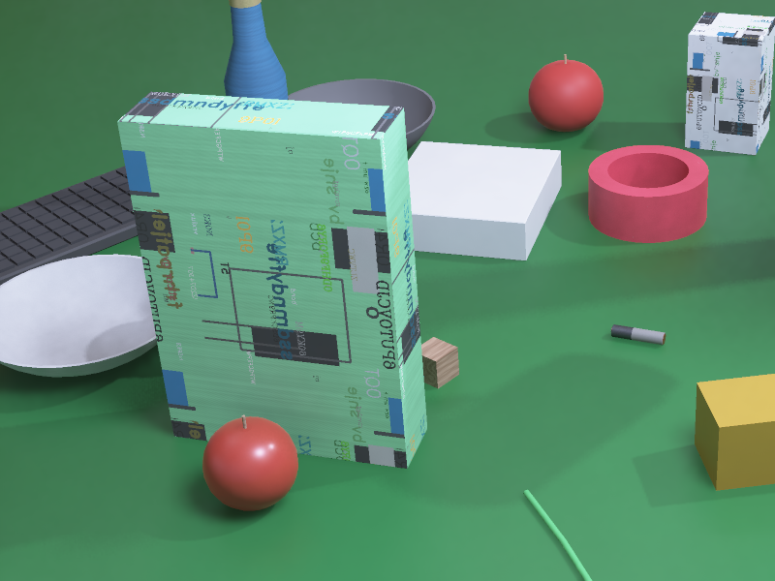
[INFO] closer one (the box located at [480, 198], the cube located at [439, 362]): The cube.
[INFO] the battery located at [638, 334] depth from viewpoint: 121.7 cm.
[INFO] the spot at [204, 359] depth estimate: 110.4 cm.
[INFO] depth to the spot at [377, 28]: 191.1 cm.
